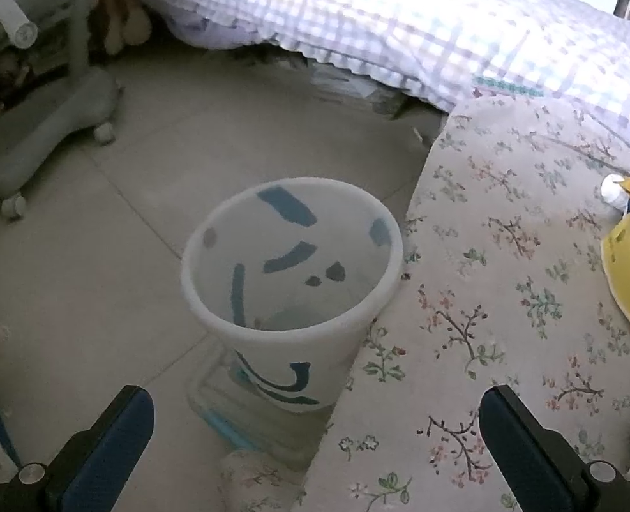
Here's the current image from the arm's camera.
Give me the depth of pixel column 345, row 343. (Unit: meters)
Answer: Approximately 0.283 m.
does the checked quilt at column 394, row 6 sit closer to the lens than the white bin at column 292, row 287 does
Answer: No.
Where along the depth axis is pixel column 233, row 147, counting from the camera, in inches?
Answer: It's about 36.1 in away.
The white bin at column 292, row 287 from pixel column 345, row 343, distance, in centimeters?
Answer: Straight line: 19.9 cm.
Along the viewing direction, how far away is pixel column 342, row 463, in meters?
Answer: Around 0.213 m.
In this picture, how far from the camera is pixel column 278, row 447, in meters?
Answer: That's 0.387 m.
